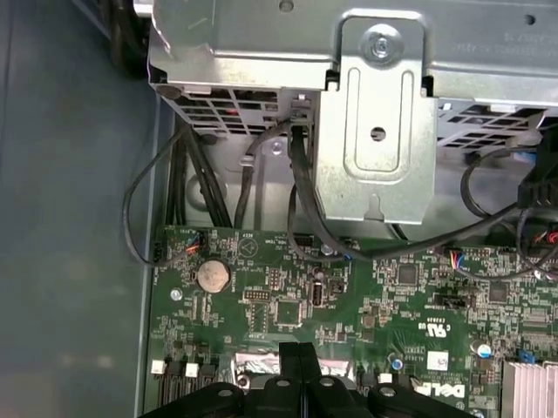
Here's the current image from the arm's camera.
<question>What's the range from the camera to the point at (x=85, y=157)? Report lengths in mm. No need to be exact.</question>
<answer>Estimated at 143 millimetres.</answer>
<question>What distance is there between the point at (x=244, y=204) and the metal drive cage @ (x=375, y=121)? Report lengths in mm. No need to be exact.</question>
<answer>My estimate is 118 millimetres.</answer>
<question>Tell me the distance from the camera to the metal drive cage @ (x=375, y=121). Report lengths in mm. No need to be exact.</question>
<answer>Roughly 140 millimetres from the viewpoint.</answer>
<question>Give me the direct distance from the point at (x=402, y=237) to the point at (x=377, y=154). Report lengths in mm. No need to be exact.</question>
<answer>Around 99 millimetres.</answer>
